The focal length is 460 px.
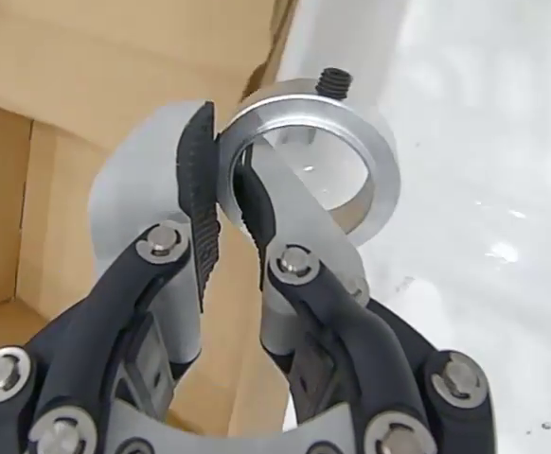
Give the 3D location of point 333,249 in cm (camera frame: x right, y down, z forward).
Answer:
(1.2, 0.4, 9.8)

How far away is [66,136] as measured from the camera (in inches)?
14.89

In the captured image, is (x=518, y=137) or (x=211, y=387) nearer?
(x=518, y=137)

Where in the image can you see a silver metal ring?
[380,178]

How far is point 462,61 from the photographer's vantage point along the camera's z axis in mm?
229

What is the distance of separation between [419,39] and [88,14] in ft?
0.695

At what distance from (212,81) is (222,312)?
166mm

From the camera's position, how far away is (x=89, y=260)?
387mm

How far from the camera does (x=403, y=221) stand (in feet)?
0.848

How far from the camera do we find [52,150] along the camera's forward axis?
39.0 centimetres

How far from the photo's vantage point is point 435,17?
230mm

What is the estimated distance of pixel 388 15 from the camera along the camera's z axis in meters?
0.219

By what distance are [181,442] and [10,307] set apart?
1.437 feet

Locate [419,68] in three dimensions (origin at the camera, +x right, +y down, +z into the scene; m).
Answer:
(0.077, -0.084, 0.239)

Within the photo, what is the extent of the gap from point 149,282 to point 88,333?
0.044ft

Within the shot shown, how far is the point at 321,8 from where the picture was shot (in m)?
0.173

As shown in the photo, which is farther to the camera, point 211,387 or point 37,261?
point 37,261

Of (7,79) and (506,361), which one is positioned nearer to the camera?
(506,361)

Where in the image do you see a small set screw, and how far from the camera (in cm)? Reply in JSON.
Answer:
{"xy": [334, 83], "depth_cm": 12.4}
